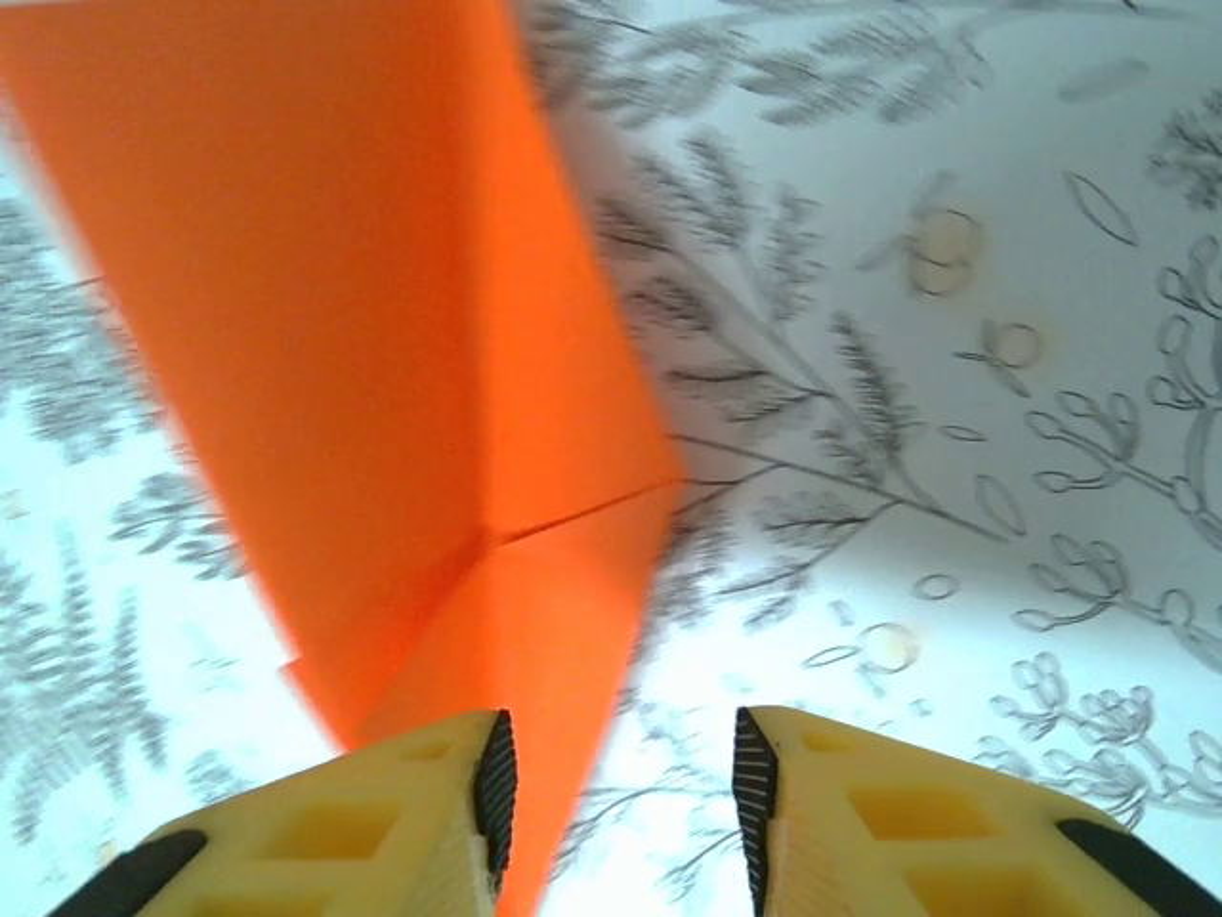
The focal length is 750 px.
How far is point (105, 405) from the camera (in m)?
0.18
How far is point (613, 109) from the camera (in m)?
0.13
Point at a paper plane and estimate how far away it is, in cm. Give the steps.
Location: (382, 363)
Edges: (213, 487), (606, 287)
Size in the image = sqrt((606 - 213)^2 + (487 - 287)^2) = 441 px
Actual size: about 7.3 cm
Depth = focal length * actual size / size in the image = 750 * 7.3 / 441 = 12.4 cm
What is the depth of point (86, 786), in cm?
20.2
